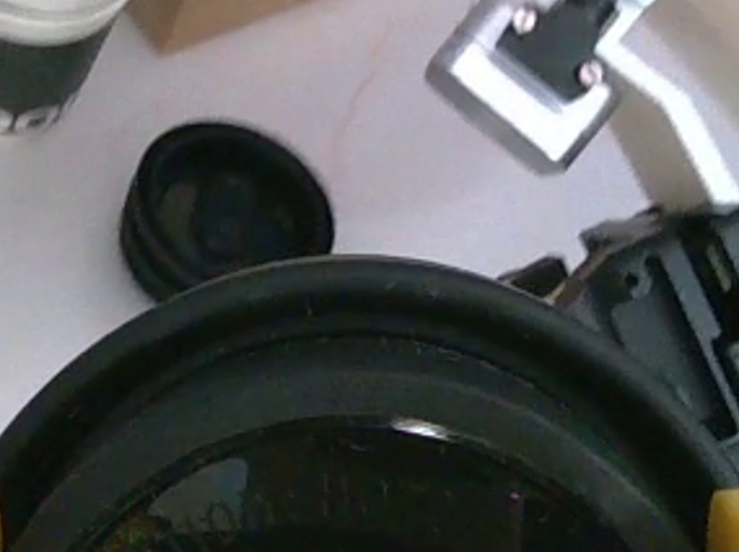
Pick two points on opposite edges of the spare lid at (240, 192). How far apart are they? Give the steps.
Physical size: about 8.9 cm
Edges: (119, 227), (311, 172)
Size in the image = sqrt((311 - 119)^2 + (227 - 172)^2) = 200 px
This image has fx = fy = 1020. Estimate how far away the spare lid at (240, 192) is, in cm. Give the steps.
Distance = focal length * physical size / size in the image = 1020 * 8.9 / 200 = 45.4 cm
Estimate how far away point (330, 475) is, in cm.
8.3
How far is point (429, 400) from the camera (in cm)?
8.3
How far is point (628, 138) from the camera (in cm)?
24.4
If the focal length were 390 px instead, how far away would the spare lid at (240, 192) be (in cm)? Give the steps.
Distance = focal length * physical size / size in the image = 390 * 8.9 / 200 = 17.4 cm
